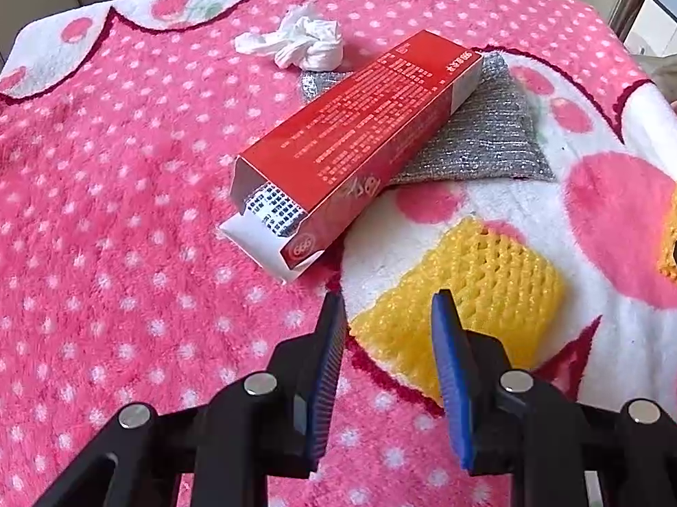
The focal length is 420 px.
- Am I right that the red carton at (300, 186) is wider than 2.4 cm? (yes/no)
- yes
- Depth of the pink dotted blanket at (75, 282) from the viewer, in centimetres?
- 14.6 cm or so.
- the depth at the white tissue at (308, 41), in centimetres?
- The depth is 22.8 cm.
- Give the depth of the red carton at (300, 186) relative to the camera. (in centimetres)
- I'd estimate 16.1 cm.
